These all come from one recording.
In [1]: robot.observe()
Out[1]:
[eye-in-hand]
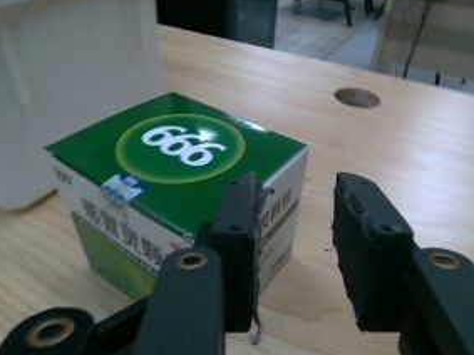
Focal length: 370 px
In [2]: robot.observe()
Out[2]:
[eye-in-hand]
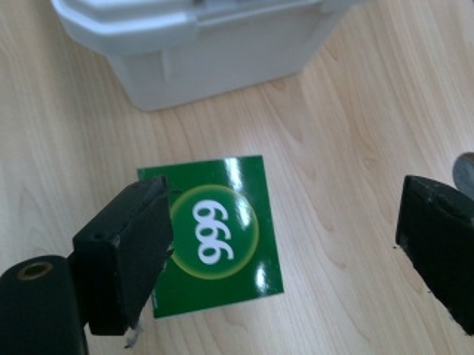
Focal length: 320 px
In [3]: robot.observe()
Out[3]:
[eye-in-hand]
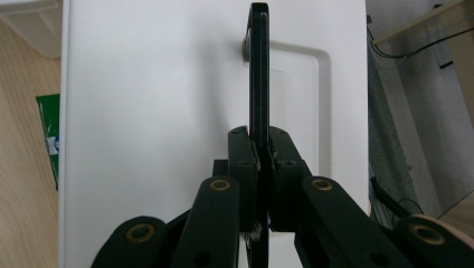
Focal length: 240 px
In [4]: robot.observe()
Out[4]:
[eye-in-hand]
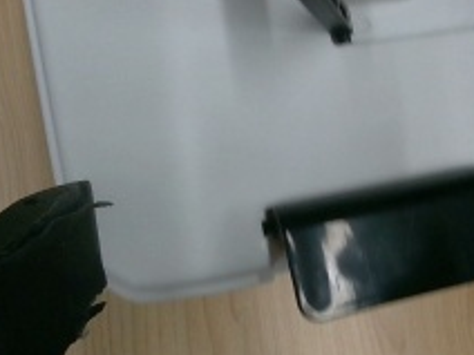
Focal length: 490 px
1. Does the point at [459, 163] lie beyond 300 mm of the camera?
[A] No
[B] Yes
[A] No
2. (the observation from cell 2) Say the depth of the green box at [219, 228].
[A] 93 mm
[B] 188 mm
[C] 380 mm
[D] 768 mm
[B] 188 mm
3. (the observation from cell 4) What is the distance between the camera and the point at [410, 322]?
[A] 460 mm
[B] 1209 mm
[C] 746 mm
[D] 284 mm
[D] 284 mm
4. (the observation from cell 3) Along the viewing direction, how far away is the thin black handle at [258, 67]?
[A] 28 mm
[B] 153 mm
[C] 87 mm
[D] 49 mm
[C] 87 mm
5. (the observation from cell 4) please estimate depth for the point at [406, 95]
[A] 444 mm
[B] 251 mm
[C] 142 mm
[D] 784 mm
[C] 142 mm
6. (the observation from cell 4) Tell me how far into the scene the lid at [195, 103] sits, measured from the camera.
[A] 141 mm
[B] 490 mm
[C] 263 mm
[A] 141 mm
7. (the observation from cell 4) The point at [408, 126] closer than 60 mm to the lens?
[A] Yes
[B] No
[B] No
